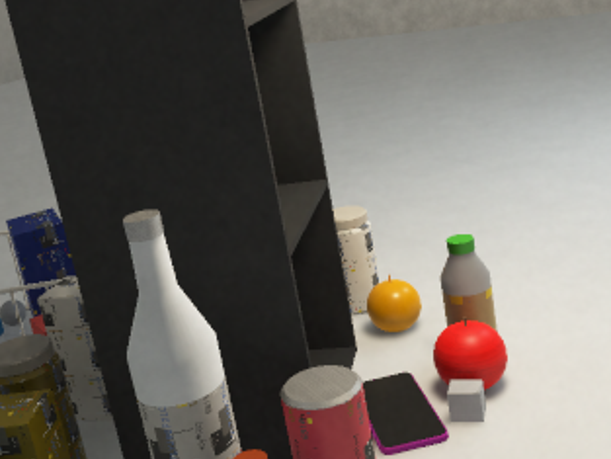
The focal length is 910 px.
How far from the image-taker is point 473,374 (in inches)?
37.12

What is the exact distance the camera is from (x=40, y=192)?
2.217 metres

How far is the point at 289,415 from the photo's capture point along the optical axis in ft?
2.641

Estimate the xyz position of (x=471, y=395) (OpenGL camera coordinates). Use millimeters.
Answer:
(163, -163, -912)

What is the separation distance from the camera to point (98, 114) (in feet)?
2.681

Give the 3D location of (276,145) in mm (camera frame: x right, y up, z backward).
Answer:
(-34, 96, -1039)

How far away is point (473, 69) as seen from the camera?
277.0 cm

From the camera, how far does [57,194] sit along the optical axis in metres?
0.852

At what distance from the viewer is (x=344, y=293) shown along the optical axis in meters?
1.087

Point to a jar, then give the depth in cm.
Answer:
(356, 254), 118.2 cm

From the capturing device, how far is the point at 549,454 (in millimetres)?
851
